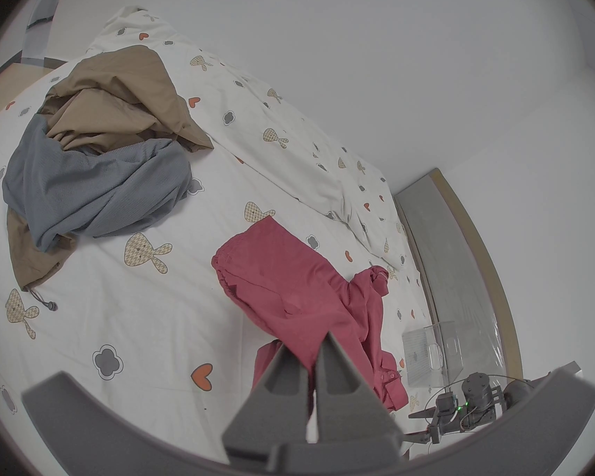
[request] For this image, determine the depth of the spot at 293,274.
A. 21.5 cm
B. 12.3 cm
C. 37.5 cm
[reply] C.
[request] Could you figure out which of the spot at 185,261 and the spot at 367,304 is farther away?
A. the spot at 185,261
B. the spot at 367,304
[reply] B.
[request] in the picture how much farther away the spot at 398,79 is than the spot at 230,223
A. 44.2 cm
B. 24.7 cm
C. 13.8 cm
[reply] B.
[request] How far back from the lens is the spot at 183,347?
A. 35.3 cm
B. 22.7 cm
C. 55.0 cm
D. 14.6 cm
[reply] B.
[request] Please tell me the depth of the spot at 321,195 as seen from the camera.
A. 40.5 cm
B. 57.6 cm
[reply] B.
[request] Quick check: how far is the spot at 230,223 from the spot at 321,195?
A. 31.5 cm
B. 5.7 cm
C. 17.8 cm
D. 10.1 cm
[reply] A.
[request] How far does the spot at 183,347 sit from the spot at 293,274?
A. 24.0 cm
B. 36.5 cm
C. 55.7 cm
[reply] A.
